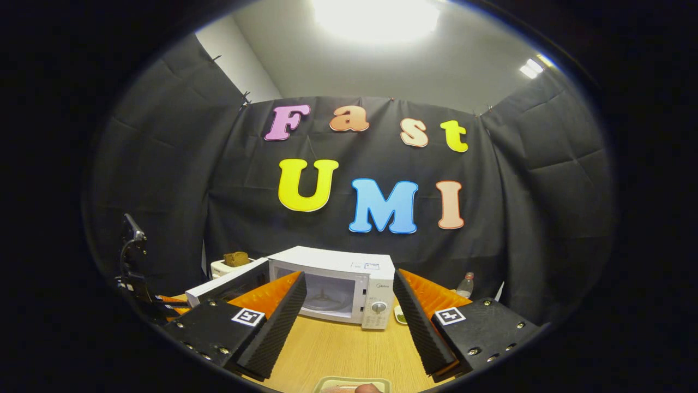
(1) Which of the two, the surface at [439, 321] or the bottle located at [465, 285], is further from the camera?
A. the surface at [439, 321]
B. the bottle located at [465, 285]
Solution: B. the bottle located at [465, 285]
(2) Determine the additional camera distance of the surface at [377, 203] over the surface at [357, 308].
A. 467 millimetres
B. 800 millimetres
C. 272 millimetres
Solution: A. 467 millimetres
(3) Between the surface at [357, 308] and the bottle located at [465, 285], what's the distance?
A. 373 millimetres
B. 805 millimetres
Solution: A. 373 millimetres
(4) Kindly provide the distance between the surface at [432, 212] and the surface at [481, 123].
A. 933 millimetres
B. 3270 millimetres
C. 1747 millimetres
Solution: A. 933 millimetres
